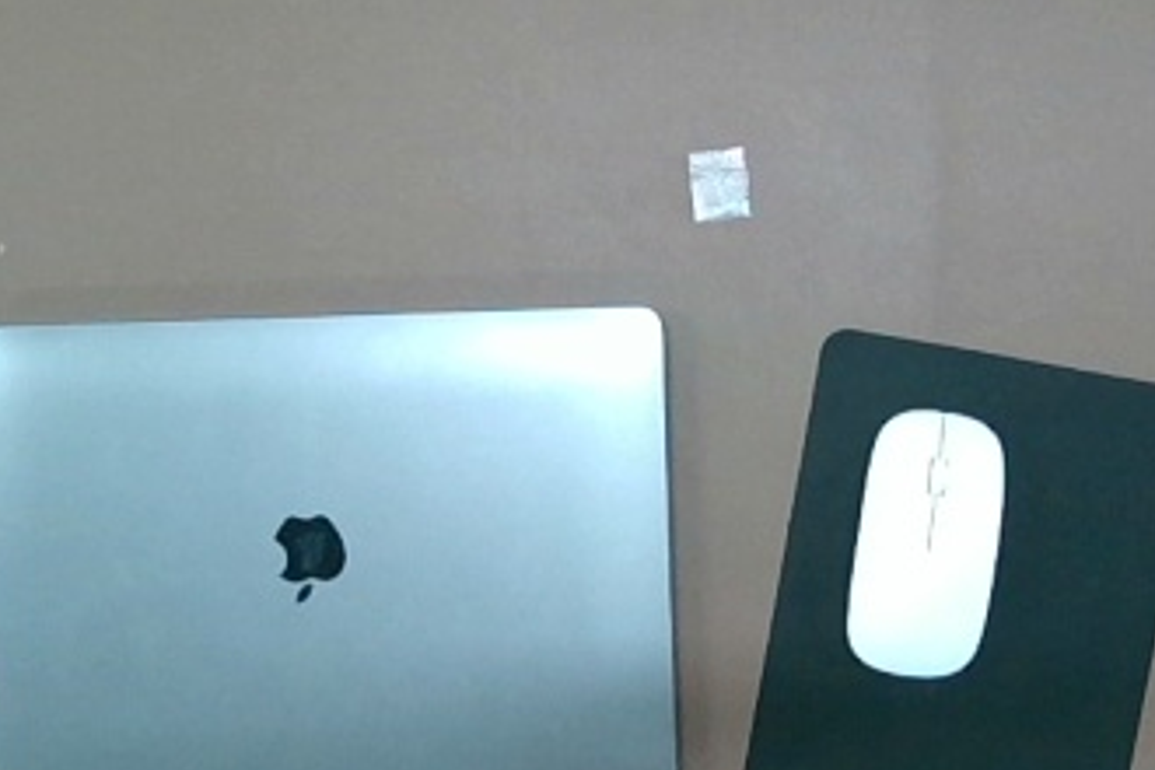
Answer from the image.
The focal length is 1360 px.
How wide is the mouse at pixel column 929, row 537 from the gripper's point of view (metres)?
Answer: 0.06
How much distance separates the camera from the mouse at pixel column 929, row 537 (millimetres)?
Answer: 578
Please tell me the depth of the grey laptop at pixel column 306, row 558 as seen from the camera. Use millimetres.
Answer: 577
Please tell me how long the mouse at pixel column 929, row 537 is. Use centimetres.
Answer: 12
